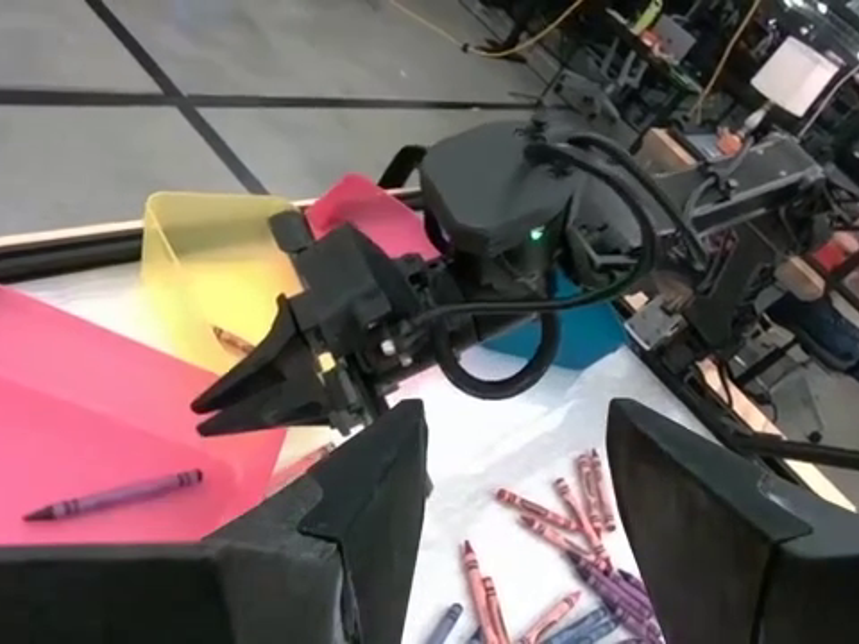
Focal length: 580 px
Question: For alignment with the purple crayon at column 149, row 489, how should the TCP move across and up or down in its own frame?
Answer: Left 204 mm, then down 159 mm.

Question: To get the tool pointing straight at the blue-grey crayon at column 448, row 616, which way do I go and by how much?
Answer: Left 22 mm, then down 281 mm.

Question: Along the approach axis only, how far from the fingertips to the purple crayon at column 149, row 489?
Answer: 201 mm.

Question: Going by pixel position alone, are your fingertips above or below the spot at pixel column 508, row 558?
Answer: Above.

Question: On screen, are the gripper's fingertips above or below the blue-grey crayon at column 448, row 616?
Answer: Above.

